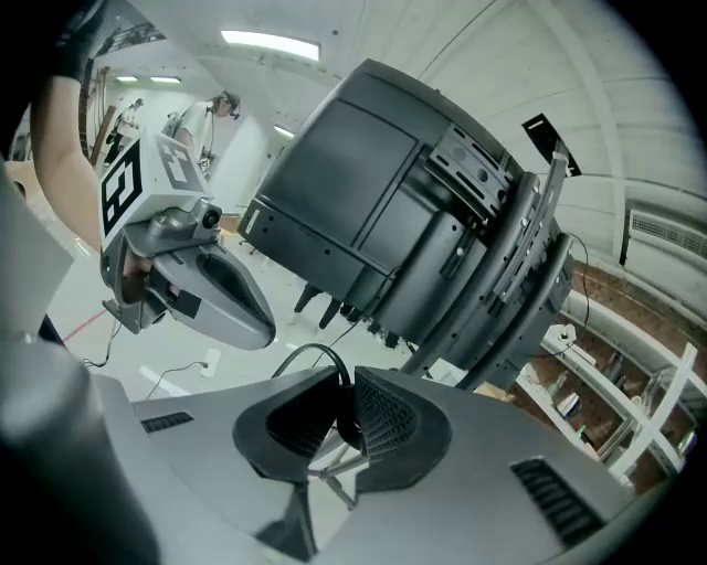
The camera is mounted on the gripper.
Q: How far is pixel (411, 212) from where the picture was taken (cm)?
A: Approx. 37.1 centimetres
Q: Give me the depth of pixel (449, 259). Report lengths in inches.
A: Approx. 14.1 inches
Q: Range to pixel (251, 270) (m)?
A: Approx. 2.185 metres
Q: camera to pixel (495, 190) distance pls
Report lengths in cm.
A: Approx. 27.4 centimetres
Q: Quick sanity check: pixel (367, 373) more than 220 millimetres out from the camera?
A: Nope
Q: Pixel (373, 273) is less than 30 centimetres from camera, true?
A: Nope
